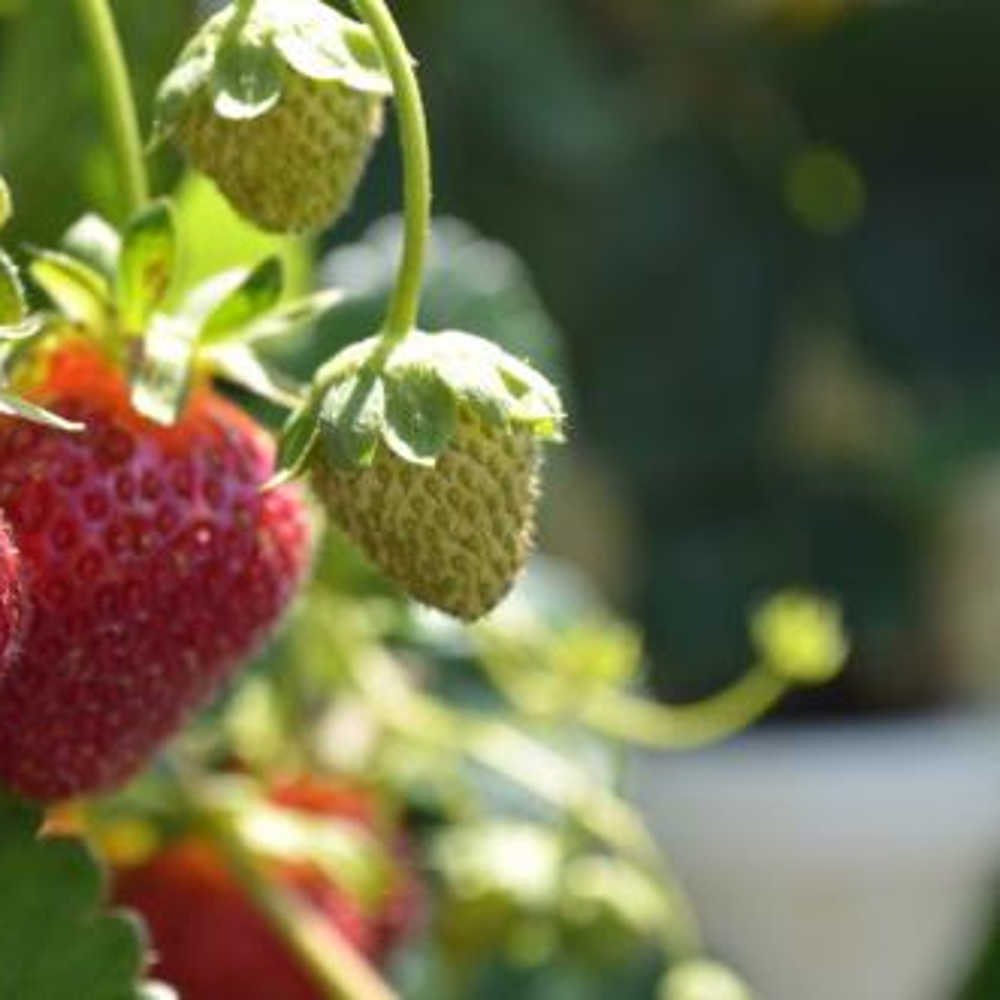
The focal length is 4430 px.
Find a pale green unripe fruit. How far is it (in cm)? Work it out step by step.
Position in the image: (445, 515)
Edge pixels: (333, 521), (536, 506)
Size in pixels = √((536 − 333)² + (521 − 506)²) = 204 px
Actual size ≈ 1.6 cm
Distance = focal length × actual size ÷ size in pixels = 4430 × 1.6 ÷ 204 = 34.7 cm
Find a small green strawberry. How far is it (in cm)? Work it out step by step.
Position in the image: (430, 460)
Edge pixels: (367, 342), (500, 599)
Size in pixels = √((500 − 367)² + (599 − 342)²) = 289 px
Actual size ≈ 2.2 cm
Distance = focal length × actual size ÷ size in pixels = 4430 × 2.2 ÷ 289 = 33.7 cm
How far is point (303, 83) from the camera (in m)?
0.342
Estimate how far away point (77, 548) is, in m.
0.358
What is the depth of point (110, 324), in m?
0.366
